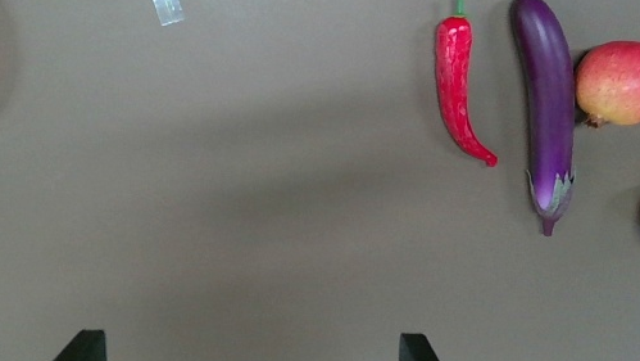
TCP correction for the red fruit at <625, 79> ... 31.1 cm right; 10.5 cm up
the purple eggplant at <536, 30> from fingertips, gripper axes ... 24.1 cm right; 15.1 cm up; 30.7 cm forward
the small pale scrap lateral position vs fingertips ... 10.4 cm left
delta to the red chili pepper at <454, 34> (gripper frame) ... 16.6 cm right; 14.7 cm up; 31.0 cm forward
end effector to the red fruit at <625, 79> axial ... 28.4 cm
